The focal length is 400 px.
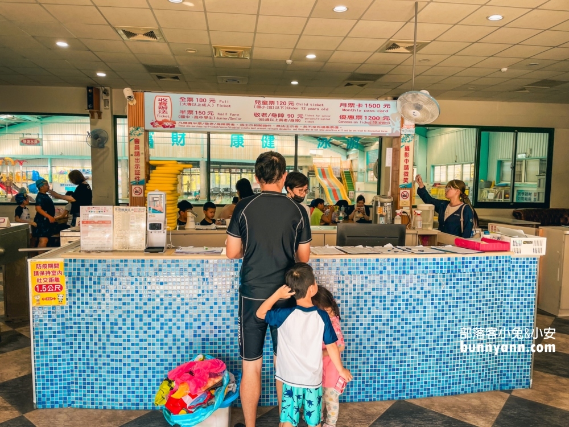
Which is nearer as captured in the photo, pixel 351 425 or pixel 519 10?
pixel 351 425

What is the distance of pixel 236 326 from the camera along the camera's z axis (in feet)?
8.38

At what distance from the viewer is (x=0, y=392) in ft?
8.87

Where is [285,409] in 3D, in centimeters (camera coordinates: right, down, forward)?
(0, 102, 205)

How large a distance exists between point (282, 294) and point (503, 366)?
6.24ft

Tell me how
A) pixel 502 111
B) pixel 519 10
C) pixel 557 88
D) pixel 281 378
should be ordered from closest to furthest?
pixel 281 378 → pixel 519 10 → pixel 557 88 → pixel 502 111

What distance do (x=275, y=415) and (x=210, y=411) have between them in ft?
1.79

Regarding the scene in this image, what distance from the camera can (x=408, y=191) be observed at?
4832 millimetres

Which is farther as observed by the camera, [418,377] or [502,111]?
[502,111]

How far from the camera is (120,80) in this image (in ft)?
24.1

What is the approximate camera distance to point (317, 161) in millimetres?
9266

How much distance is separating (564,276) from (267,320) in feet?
13.4

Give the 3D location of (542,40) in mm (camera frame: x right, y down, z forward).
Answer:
(3183, -2138, 4879)

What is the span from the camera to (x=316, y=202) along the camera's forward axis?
5918 mm

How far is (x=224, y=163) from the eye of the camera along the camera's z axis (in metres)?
9.01

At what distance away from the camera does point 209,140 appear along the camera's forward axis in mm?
8922

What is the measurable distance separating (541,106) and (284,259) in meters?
9.22

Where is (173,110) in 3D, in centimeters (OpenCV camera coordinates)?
(-122, -113, 434)

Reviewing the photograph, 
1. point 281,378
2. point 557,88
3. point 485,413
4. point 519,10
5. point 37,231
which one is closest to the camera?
point 281,378

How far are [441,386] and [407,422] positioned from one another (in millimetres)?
472

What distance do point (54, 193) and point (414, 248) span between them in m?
5.84

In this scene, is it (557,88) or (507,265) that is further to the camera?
(557,88)

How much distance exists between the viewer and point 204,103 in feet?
14.4
